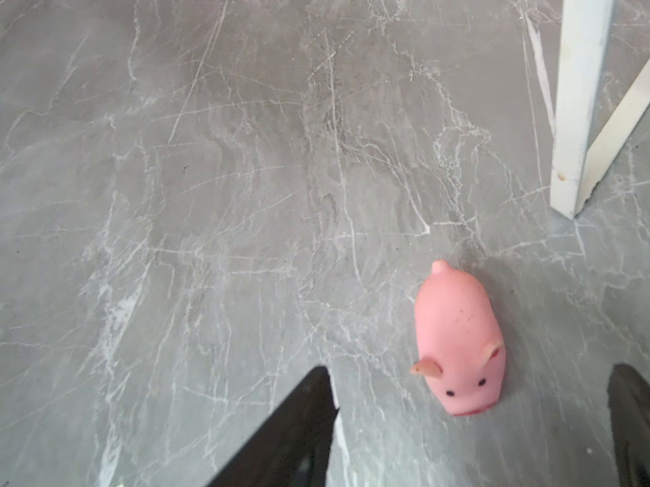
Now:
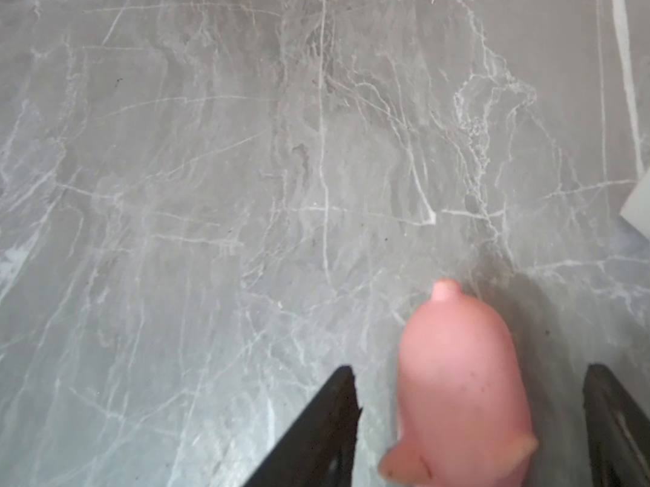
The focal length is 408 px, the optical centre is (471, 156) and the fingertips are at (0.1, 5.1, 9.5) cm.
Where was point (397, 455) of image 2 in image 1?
[421, 363]
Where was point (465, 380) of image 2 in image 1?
[457, 315]
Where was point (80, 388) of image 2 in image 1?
[191, 386]
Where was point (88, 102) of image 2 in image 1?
[164, 186]
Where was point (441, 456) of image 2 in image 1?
[446, 360]
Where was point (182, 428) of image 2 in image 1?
[270, 398]
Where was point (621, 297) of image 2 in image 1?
[558, 261]
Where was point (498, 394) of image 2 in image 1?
[478, 320]
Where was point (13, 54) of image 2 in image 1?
[99, 160]
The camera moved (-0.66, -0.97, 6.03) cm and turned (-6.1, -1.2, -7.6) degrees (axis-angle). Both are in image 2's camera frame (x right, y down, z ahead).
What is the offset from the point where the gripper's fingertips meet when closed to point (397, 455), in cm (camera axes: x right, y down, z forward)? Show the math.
Match in image 1: (421, 363)
Lens distortion: small
Corrected for the turn = (421, 363) rotated by (6.1, 1.2, 7.6) degrees = (409, 303)
Disparity in y = 303 − 455 = -152 px
Pixels from centre = 303 − 156 = 147 px
Depth = (focal length × move down − pixels from centre × move ahead) / disparity = (408 × (-0.97) − 147 × 6.03) / (-152) = (-395.76 − 886.41) / (-152) = -1282.17 / (-152) = 8.4 cm
Right of the camera ≈ -1.5 cm
Down from the camera ≈ 5.8 cm
Offset = (right, down, depth) − fingertips = (-1.5, 5.8, 8.4) − (0.1, 5.1, 9.5) = (-1.6, 0.7, -1.1) cm
If I closed now, would that point be between the fingertips? yes
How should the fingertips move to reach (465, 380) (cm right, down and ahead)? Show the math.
Match in image 1: (457, 315)
Lens distortion: small
Corrected for the turn = (457, 315) rotated by (6.1, 1.2, 7.6) degrees = (449, 264)
Disparity in y = 264 − 380 = -116 px
Pixels from centre = 264 − 156 = 108 px
Depth = (focal length × move down − pixels from centre × move ahead) / disparity = (408 × (-0.97) − 108 × 6.03) / (-116) = (-395.76 − 651.24) / (-116) = -1047 / (-116) = 9.0 cm
Right of the camera ≈ -0.1 cm
Down from the camera ≈ 4.6 cm
Offset = (right, down, depth) − fingertips = (-0.1, 4.6, 9.0) − (0.1, 5.1, 9.5) = (-0.2, -0.5, -0.5) cm
If I closed now, would that point be between the fingertips? yes
